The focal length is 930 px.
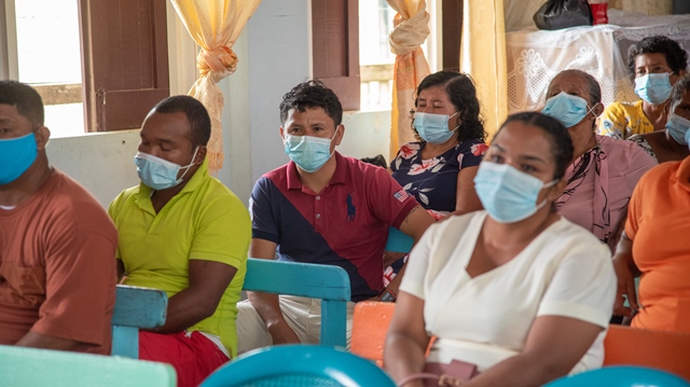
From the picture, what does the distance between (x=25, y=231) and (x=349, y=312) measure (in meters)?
1.35

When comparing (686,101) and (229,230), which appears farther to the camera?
(686,101)

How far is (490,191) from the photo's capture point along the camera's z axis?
2.22 meters

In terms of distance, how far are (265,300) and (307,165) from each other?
20.5 inches

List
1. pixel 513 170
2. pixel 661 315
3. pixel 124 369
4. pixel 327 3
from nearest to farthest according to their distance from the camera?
pixel 124 369 < pixel 513 170 < pixel 661 315 < pixel 327 3

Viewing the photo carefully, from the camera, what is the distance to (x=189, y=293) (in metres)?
2.71

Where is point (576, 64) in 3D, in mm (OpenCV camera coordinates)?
(1582, -885, 6355)

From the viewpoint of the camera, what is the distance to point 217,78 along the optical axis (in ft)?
15.5

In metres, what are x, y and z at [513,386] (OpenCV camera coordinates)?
(0.36, 0.41, 1.99)

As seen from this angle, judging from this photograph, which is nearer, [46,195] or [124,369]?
[124,369]

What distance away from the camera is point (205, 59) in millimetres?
4652

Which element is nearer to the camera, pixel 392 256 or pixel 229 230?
pixel 229 230

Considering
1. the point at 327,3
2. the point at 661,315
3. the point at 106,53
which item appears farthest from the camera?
the point at 327,3

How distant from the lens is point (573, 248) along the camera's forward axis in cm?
207

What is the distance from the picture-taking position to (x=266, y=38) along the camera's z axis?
17.8ft

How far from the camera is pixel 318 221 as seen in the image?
3395 mm

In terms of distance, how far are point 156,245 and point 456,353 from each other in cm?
113

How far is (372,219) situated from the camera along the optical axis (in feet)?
11.2

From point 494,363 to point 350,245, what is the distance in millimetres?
1379

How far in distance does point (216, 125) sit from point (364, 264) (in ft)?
5.19

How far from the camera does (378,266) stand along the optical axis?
3.47 meters

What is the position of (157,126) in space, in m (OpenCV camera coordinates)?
(-0.59, -0.21, 2.93)

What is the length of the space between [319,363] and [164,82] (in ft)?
10.9
